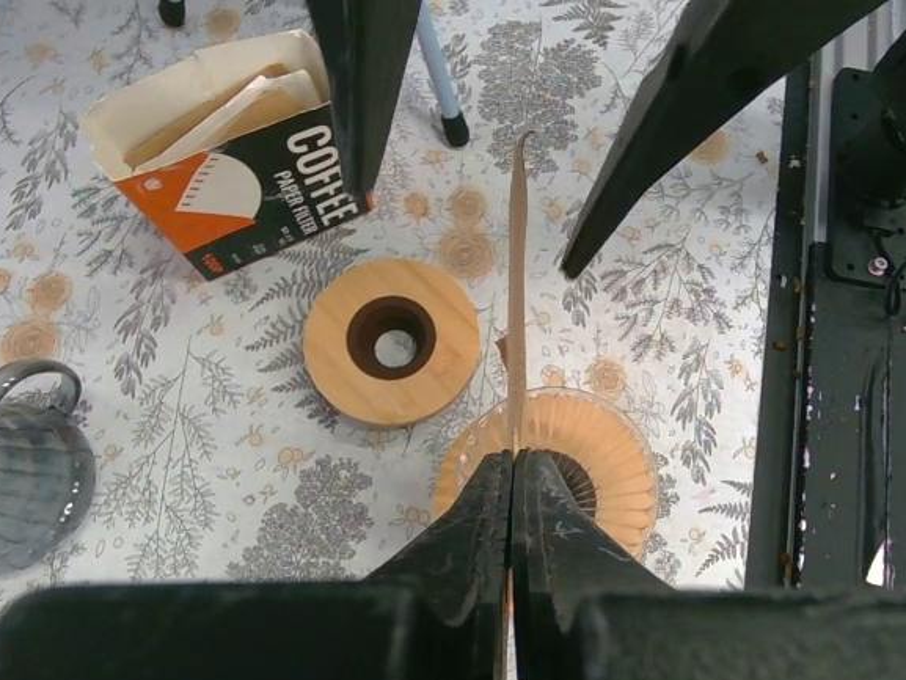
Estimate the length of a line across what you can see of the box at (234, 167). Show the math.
True span ≈ 13.6 cm
Edges: (187, 59), (272, 253)
Apparent span = √((272 − 187)² + (253 − 59)²) = 212 px
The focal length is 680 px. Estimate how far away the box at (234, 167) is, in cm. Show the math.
Depth = focal length × true span ÷ apparent span = 680 × 13.6 ÷ 212 = 43.6 cm
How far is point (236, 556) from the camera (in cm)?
44.3
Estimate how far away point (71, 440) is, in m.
0.43
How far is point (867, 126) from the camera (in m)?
0.52
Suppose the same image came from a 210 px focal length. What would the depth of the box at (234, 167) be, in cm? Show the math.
Depth = focal length × true span ÷ apparent span = 210 × 13.6 ÷ 212 = 13.5 cm
